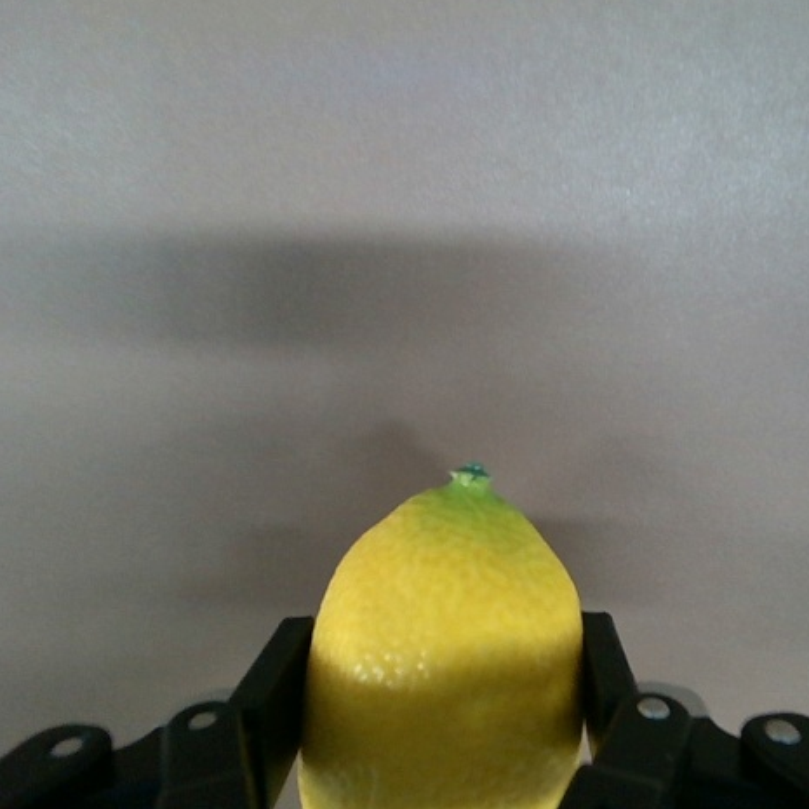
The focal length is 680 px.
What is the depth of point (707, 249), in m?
0.18
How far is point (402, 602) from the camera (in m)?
0.14
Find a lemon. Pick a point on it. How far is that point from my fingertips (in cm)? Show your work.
Where the fingertips would meet: at (447, 641), depth ≈ 16.4 cm
Lemon: at (442, 675), depth ≈ 12.8 cm
Ahead = object depth - fingertip depth = 12.8 - 16.4 = -3.6 cm
Right of the fingertips ≈ 0.2 cm
Down from the fingertips ≈ -0.6 cm
Straight-line distance = sqrt(ahead^2 + right^2 + down^2) = sqrt((-3.6)^2 + 0.2^2 + (-0.6)^2) = 3.7 cm
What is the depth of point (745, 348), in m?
0.19
